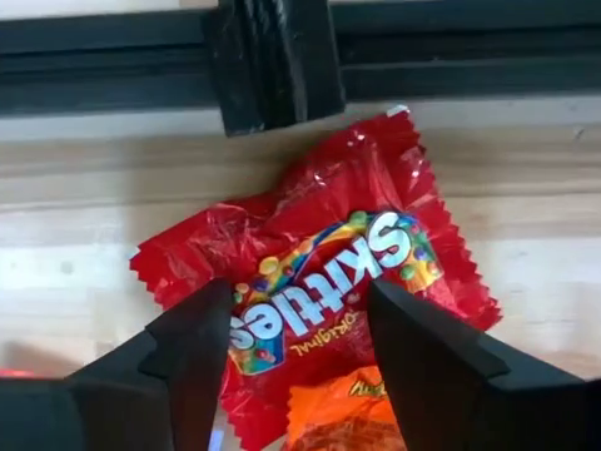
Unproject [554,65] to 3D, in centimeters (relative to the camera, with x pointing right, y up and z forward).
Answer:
(5.5, 3.5, 9.3)

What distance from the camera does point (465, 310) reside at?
3.98 inches

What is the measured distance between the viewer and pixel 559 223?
0.11m

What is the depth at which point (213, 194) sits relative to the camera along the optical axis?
0.11 meters

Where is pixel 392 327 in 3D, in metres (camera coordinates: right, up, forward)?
(0.020, -0.022, 0.091)

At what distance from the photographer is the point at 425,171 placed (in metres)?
0.10

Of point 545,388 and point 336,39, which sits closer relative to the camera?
point 545,388

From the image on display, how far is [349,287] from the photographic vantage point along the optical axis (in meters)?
0.10

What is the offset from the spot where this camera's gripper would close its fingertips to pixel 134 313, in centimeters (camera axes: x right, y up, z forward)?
(-5.0, -0.6, 0.6)

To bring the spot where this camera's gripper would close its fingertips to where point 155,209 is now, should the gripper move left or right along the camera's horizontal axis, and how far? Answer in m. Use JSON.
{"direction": "left", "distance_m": 0.041}

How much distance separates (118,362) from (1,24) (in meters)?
0.08

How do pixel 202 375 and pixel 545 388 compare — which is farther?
pixel 202 375

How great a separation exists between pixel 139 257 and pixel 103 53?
0.05 meters

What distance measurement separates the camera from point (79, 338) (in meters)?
0.12

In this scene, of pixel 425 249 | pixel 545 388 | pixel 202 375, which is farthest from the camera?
pixel 425 249

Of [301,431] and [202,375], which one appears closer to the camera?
[202,375]

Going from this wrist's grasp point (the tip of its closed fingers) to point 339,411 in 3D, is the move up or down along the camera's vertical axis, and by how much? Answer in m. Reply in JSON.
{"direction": "down", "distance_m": 0.025}

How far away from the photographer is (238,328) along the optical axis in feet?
0.32

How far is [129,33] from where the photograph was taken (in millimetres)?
83

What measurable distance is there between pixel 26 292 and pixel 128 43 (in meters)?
0.08

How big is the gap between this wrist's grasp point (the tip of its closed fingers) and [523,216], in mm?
63

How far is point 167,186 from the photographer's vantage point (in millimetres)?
108

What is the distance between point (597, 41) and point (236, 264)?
0.307 ft

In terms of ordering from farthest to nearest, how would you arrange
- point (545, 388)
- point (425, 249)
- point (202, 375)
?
point (425, 249), point (202, 375), point (545, 388)

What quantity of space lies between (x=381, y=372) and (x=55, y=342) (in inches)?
3.76

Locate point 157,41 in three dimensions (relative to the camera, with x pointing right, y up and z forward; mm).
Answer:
(-31, 39, 84)

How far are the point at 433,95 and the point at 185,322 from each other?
2.84 inches
